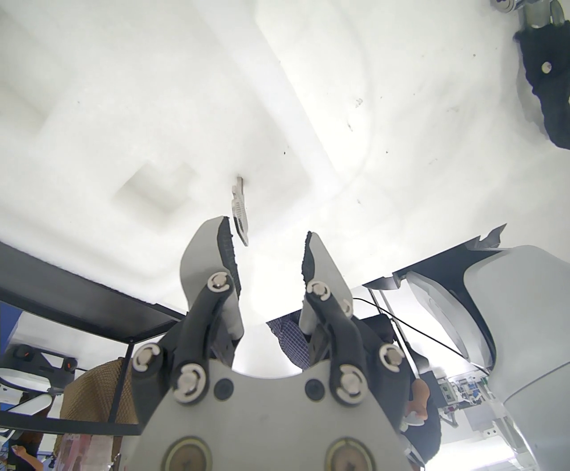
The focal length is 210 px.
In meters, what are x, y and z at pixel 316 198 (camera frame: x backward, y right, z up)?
(-0.193, 0.040, 0.036)

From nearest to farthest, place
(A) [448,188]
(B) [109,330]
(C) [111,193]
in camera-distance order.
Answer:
(C) [111,193]
(A) [448,188]
(B) [109,330]

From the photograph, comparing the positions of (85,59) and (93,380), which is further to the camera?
(93,380)

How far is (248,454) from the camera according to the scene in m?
0.046

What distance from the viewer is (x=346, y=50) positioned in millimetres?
118

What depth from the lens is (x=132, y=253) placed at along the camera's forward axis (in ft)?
0.506

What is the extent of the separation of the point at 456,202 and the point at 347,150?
0.148 m

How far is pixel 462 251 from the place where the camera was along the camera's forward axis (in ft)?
1.668

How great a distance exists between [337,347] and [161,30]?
0.464ft

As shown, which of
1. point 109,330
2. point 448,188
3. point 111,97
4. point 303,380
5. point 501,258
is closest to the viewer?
point 303,380

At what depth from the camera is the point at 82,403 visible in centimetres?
72.2

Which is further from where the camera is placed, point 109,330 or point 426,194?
point 109,330

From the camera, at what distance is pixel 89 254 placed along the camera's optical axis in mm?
147

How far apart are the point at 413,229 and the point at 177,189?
246 mm

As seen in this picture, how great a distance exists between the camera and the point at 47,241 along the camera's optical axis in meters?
0.133

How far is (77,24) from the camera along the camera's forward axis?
68 millimetres

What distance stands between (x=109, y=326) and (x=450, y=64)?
1.064m

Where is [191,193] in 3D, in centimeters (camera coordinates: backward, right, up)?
(-13.8, -5.3, 2.9)

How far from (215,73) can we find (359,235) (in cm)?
19.9

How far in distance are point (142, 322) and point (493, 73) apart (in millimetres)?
984

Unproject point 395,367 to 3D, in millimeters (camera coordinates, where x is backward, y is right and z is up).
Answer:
(-67, 40, -42)

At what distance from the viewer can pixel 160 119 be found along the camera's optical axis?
0.103 metres

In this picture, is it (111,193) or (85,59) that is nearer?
(85,59)
